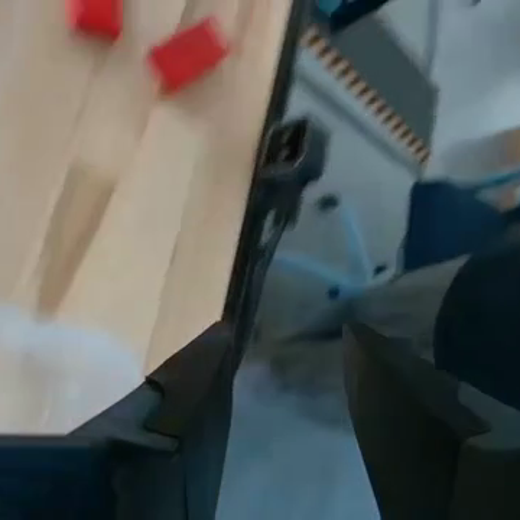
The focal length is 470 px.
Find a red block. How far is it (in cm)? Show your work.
Location: (189, 52)
Endpoints: (177, 34), (199, 77)
Span in the image = √((199 − 177)² + (77 − 34)²) = 48 px
Physical span ≈ 3.2 cm
Depth = focal length × physical span / span in the image = 470 × 3.2 / 48 = 31.3 cm
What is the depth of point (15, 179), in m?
0.256
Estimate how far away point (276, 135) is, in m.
0.366
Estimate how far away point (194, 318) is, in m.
0.320
